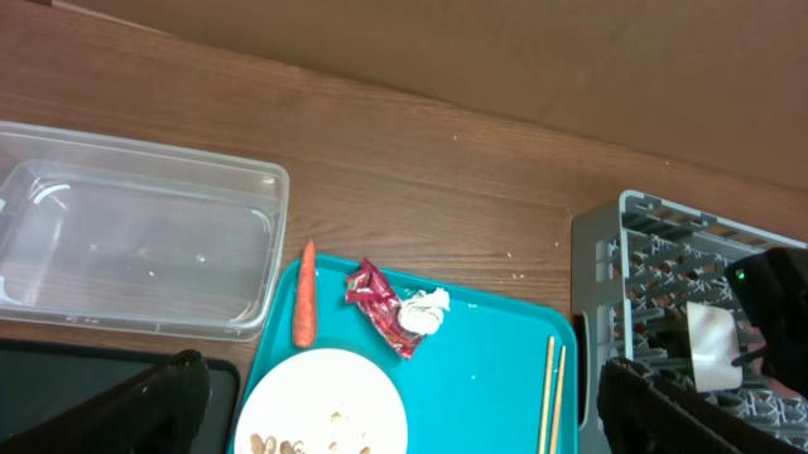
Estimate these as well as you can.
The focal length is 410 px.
Q1. How far must you still advance to be level with the red wrapper at [371, 294] (centimeters)? Roughly is fine.
A1. Close to 35 cm.

Q2. Report fingertip-to-carrot at [304, 325] range. (Unit: centimeters) Roughly is fine.
A2. 41 cm from the fingertips.

Q3. sideways move needed to align with the red wrapper at [371, 294] (centimeters)? Roughly is fine.
A3. 4 cm to the left, roughly.

